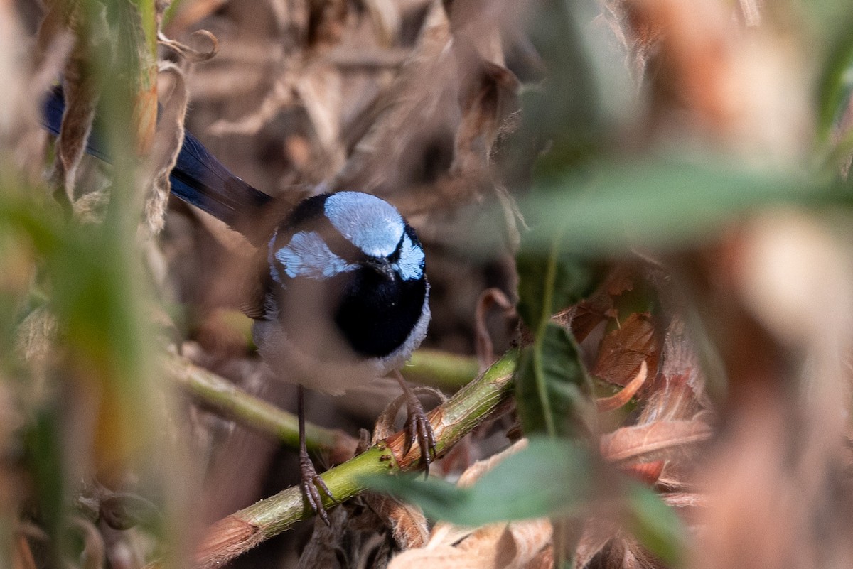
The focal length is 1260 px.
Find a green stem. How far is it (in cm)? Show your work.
Pixel: (257, 412)
Edge pixels: (169, 368), (351, 454)
Size in the image = √((351 - 169)² + (454 - 368)²) = 201 px
Actual size ≈ 4.7 cm
Distance from the camera = focal length · actual size / size in the image = 1260 · 4.7 / 201 = 29.5 cm
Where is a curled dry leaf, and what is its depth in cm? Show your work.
Pixel: (165, 148)
Edge pixels: (152, 234), (178, 67)
Size in the image = √((178 - 152)² + (234 - 67)²) = 169 px
Actual size ≈ 3.2 cm
Distance from the camera = focal length · actual size / size in the image = 1260 · 3.2 / 169 = 23.9 cm
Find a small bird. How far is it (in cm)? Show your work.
Pixel: (315, 285)
Edge pixels: (56, 88), (435, 452)
Size in the image = √((435 - 56)² + (452 - 88)²) = 525 px
Actual size ≈ 12.6 cm
Distance from the camera = focal length · actual size / size in the image = 1260 · 12.6 / 525 = 30.2 cm
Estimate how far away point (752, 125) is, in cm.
15.2
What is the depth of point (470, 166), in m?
0.298
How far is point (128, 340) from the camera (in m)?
0.145
